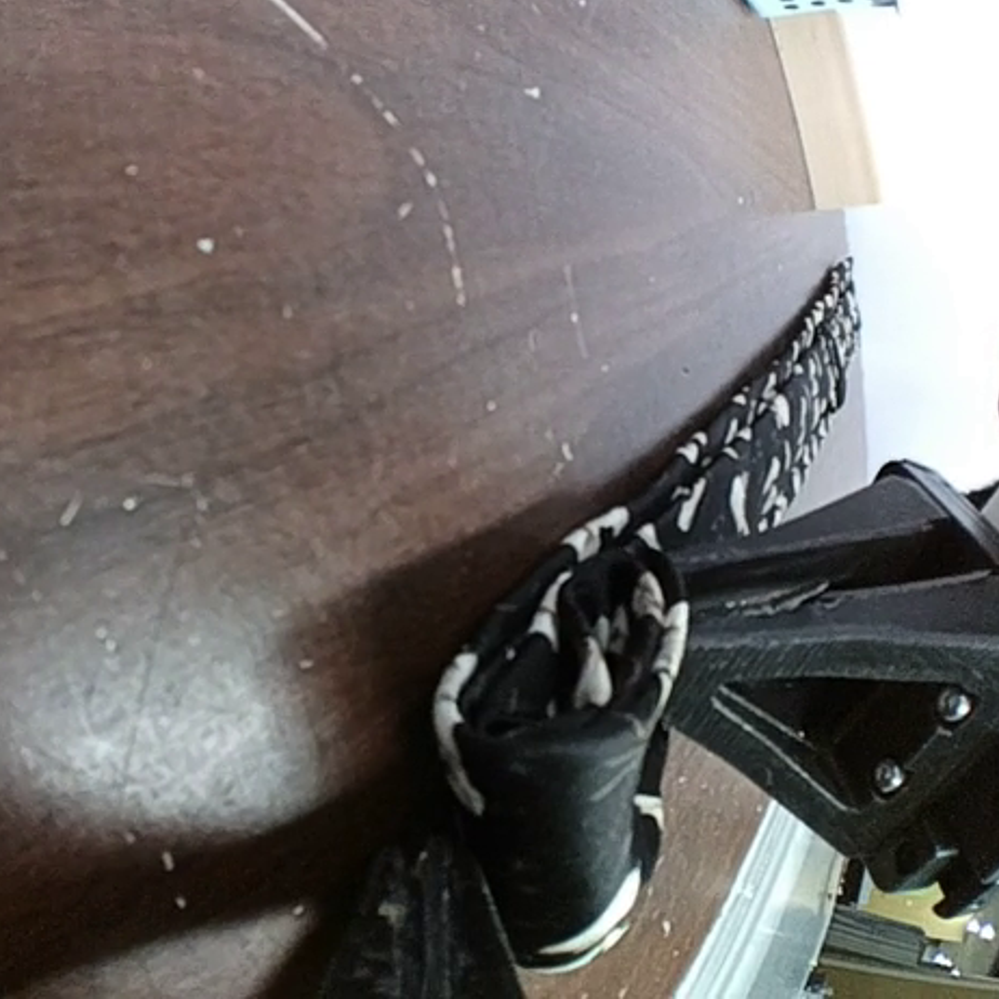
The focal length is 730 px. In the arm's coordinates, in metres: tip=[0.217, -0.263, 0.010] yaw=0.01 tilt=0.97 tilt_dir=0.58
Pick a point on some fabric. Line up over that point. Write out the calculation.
Fabric: pixel (552, 706)
Going straight down, the gripper lands at: (422, 872)
Offset right in the image: about 0.012 m
Offset up in the image: about 0.025 m
Image right, in the arm's axes = (cos(yaw), sin(yaw)) = (cos(0.01), sin(0.01)) = (1.000, 0.010)
Image up, in the arm's axes = (-sin(yaw), cos(yaw)) = (-0.010, 1.000)
Move = offset right * image right + offset up * image up = 0.012 * (1.000, 0.010) + 0.025 * (-0.010, 1.000) = (0.012, 0.025) m
Goal = tip + move = (0.217, -0.263) + (0.012, 0.025) = (0.229, -0.238) m
Distance to move = sqrt(0.012^2 + 0.025^2) = 0.028 m
Lined up before moving (within 0.02 m)? 0.028 >= 0.02, so no
